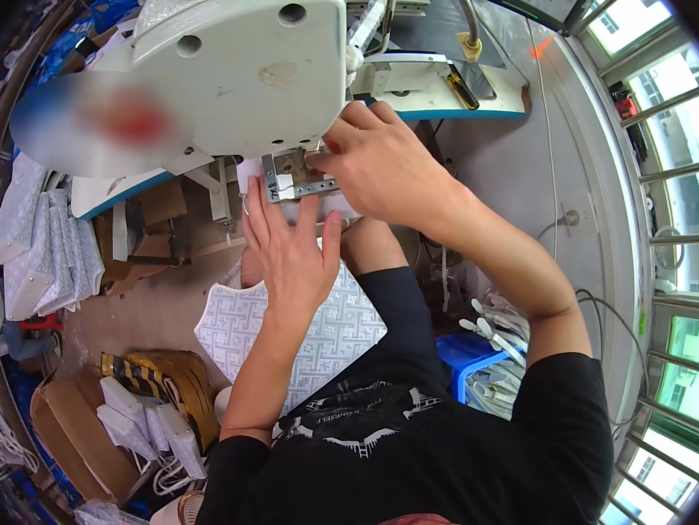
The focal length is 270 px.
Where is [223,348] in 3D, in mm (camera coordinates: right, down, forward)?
(-224, 152, 428)

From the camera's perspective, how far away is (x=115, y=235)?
557 millimetres

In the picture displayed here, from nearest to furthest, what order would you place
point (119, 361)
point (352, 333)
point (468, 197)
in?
point (468, 197) < point (352, 333) < point (119, 361)

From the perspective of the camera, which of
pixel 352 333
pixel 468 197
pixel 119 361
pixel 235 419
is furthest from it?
pixel 119 361

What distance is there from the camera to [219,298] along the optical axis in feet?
1.476

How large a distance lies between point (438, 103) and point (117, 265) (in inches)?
35.54

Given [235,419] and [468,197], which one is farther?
[235,419]

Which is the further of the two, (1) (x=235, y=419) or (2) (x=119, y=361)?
(2) (x=119, y=361)

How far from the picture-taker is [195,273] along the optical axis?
109.5cm

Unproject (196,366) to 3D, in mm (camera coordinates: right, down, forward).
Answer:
(-707, 474, 1044)

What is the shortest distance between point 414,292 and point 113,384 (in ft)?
4.234

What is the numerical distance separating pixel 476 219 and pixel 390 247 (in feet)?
1.125

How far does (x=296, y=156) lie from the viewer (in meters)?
0.299

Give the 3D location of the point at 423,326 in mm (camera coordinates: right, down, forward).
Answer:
(156, 133, 547)

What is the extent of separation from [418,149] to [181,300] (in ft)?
4.059

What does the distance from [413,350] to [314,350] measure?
0.630ft

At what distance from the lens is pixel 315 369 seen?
437 mm

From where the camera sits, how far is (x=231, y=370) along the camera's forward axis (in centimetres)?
42.2

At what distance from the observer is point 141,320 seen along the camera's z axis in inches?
41.52

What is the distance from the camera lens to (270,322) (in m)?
0.320

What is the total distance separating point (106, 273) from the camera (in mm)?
519

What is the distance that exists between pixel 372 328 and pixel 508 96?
1.981 ft
